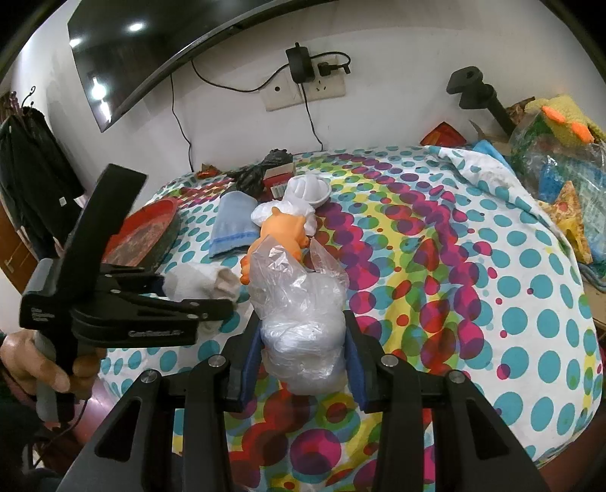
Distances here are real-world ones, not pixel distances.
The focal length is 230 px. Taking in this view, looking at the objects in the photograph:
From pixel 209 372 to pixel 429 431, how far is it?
126 mm

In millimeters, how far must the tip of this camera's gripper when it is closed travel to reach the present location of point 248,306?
97

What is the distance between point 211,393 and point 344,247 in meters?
0.192

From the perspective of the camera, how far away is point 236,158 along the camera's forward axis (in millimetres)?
528

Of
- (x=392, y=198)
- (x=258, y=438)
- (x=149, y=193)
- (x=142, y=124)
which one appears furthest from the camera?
(x=149, y=193)

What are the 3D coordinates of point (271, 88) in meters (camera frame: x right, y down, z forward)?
(-0.063, -0.334, 0.374)

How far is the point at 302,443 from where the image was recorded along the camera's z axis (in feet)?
0.372

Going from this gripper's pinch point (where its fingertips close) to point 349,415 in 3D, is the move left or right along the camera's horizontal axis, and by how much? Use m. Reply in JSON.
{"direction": "right", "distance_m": 0.028}

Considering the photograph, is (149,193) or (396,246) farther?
(149,193)

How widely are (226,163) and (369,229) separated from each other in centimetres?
45.5

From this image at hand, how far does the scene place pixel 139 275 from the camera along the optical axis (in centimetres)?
17.7

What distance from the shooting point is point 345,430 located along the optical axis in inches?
4.45

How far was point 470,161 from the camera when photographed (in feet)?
0.786

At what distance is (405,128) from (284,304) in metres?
0.419

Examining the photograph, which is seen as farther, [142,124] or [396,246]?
[142,124]

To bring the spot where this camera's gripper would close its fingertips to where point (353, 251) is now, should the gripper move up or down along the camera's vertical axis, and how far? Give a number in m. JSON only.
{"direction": "up", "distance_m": 0.042}

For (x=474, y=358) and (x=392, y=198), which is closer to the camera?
(x=474, y=358)

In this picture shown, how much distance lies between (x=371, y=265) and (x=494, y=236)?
138mm

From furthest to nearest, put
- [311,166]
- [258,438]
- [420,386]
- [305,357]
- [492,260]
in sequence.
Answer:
[311,166] → [492,260] → [258,438] → [305,357] → [420,386]

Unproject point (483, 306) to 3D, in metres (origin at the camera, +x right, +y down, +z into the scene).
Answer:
(0.139, 0.039, 0.139)

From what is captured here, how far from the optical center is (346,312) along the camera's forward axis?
0.118 metres

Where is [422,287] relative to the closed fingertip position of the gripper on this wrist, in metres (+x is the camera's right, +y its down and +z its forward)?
(0.091, -0.013, 0.034)

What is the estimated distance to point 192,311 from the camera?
0.501 ft

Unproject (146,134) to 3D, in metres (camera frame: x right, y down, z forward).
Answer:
(-0.480, -0.373, 0.523)

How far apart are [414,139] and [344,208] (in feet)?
0.815

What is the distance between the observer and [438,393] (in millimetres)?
62

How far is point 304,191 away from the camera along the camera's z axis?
26.7 centimetres
